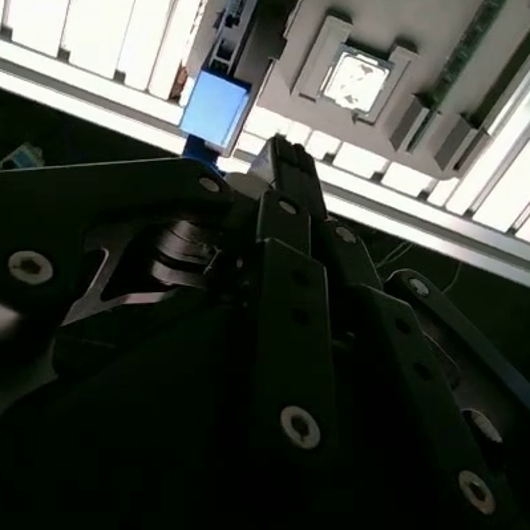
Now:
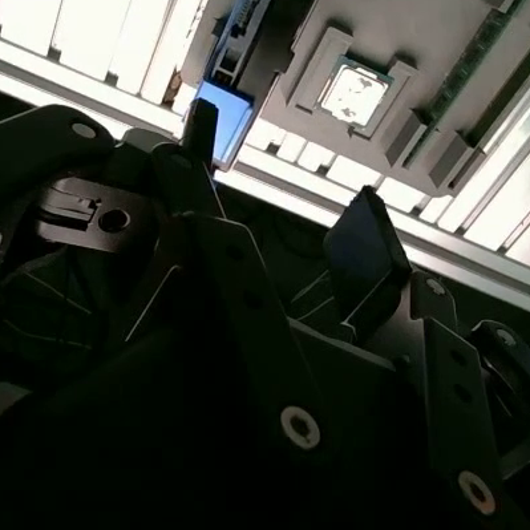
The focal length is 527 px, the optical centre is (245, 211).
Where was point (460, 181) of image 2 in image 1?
[464, 163]
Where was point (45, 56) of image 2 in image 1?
[55, 57]
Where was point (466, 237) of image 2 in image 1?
[475, 219]
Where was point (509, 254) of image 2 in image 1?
[519, 235]
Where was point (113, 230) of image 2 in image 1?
moved
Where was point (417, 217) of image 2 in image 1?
[425, 200]
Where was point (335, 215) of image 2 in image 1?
[343, 202]
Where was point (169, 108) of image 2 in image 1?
[176, 102]
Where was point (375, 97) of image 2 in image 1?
[377, 83]
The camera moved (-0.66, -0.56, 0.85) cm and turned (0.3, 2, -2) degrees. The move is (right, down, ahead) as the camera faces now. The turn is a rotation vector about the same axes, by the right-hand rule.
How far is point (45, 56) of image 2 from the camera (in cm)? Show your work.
Same point in image 1: (55, 57)
Lens distortion: small
With the camera's turn undone = (55, 57) rotated by (-0.3, -2, 2) degrees = (40, 51)
Shift in x = 40 − 45 = -5 px, too small to triangulate
Estimated depth ≈ 34.7 cm
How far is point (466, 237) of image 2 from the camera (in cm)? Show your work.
Same point in image 1: (475, 219)
Lens distortion: small
With the camera's turn undone = (475, 219) rotated by (-0.3, -2, 2) degrees = (453, 229)
Shift in x = 453 − 466 = -13 px
Pixels from centre = 453 − 245 = 208 px
Depth = (focal length × move right − pixels from centre × move ahead) / shift = (527 × (-0.66) − 208 × 0.85) / (-13) = (-347.82 − 176.8) / (-13) = -524.62 / (-13) = 40.4 cm
